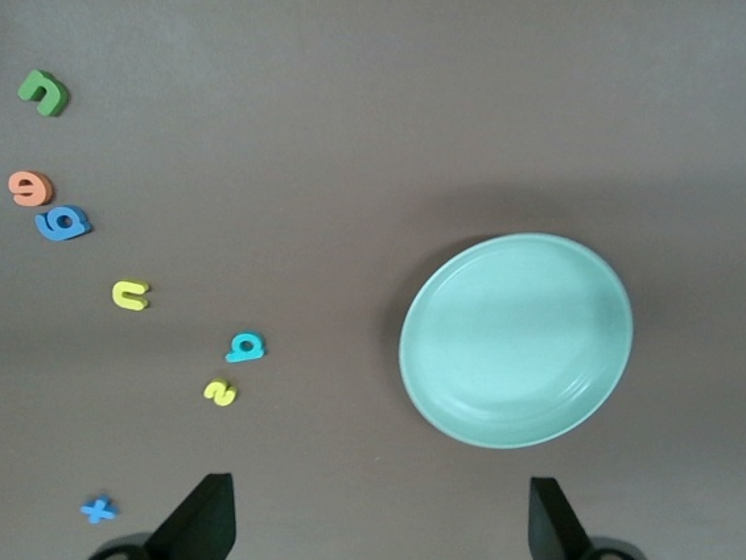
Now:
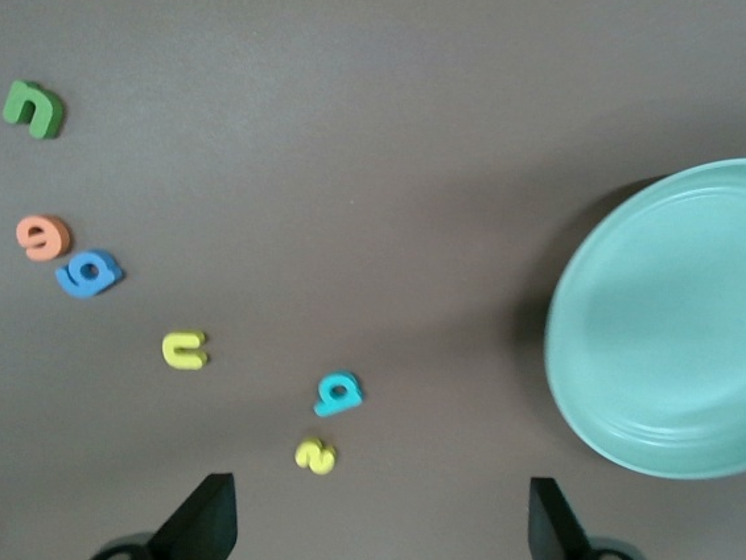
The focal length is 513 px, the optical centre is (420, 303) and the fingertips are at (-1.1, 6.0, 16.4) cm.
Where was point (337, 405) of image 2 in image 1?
[243, 356]
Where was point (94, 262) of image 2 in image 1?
[69, 215]
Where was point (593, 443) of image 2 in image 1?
[428, 414]
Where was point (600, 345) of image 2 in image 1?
[442, 345]
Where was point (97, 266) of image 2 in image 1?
[71, 218]
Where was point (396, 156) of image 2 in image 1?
[317, 183]
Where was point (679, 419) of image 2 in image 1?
[492, 405]
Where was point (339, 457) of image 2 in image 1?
[239, 396]
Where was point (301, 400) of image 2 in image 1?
[216, 348]
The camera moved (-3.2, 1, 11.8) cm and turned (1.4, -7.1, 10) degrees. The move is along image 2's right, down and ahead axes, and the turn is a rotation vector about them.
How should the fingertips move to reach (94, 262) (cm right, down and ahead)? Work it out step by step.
In image 1: (69, 215)
Lens distortion: small
Corrected for the turn = (69, 215) rotated by (-1.4, 7.1, -10) degrees = (148, 286)
Disparity in x = 148 − 94 = 54 px
Pixels from centre = 148 − 420 = -272 px
Depth = (focal length × move right − pixels from centre × move ahead) ÷ disparity = (513 × (-3.2) − (-272) × 11.8) ÷ 54 = (-1641.6 − (-3209.6)) ÷ 54 = 1568 ÷ 54 = 29.0 cm
Right of the camera ≈ -18.6 cm
Down from the camera ≈ -2.4 cm
From the fingertips = (right, down, depth) − fingertips = (-18.6, -2.4, 29.0) − (-1.1, 6.0, 16.4) = (-17.5, -8.4, 12.6) cm
Between the fingers? no
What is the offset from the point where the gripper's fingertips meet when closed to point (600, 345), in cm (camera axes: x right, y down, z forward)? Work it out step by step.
In image 1: (442, 345)
Lens distortion: small
Corrected for the turn = (442, 345) rotated by (-1.4, 7.1, -10) degrees = (514, 348)
Disparity in x = 514 − 600 = -86 px
Pixels from centre = 514 − 420 = 94 px
Depth = (focal length × move right − pixels from centre × move ahead) ÷ disparity = (513 × (-3.2) − 94 × 11.8) ÷ (-86) = (-1641.6 − 1109.2) ÷ (-86) = -2750.8 ÷ (-86) = 32.0 cm
Right of the camera = (x − centre x) × depth ÷ focal length = (600 − 420) × 32.0 ÷ 513 = 11.2 cm
Down from the camera = (y − centre y) × depth ÷ focal length = (345 − 303) × 32.0 ÷ 513 = 2.6 cm
From the fingertips = (right, down, depth) − fingertips = (11.2, 2.6, 32.0) − (-1.1, 6.0, 16.4) = (12.3, -3.4, 15.6) cm
Between the fingers? no
